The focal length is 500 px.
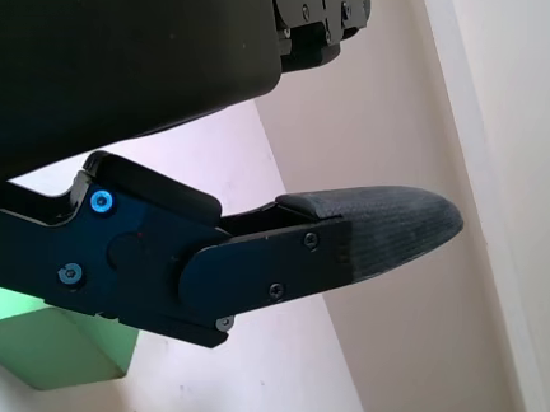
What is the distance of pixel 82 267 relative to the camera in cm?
8.0

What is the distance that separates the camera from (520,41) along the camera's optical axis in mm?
553

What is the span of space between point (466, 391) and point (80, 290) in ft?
2.36

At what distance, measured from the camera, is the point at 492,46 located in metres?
0.56

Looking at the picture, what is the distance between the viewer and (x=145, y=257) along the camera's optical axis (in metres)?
0.08

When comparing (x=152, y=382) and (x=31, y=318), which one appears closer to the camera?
(x=31, y=318)

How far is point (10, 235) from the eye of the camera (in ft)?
0.24

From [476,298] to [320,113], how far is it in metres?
0.30

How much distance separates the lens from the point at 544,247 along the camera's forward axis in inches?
24.69

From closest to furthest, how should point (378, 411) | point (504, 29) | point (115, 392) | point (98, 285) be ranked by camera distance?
point (98, 285) → point (115, 392) → point (504, 29) → point (378, 411)

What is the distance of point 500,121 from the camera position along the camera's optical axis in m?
0.58

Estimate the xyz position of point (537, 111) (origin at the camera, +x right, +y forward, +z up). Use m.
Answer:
(0.292, 0.575, 0.106)

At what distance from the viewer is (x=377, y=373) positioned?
0.69 m

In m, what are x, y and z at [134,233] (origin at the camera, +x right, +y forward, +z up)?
(-0.024, 0.083, -0.005)

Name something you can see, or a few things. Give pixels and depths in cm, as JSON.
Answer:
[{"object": "green block", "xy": [49, 342], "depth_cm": 16.7}]

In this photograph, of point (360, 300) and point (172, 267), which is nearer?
point (172, 267)

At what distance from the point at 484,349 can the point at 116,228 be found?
2.246 ft
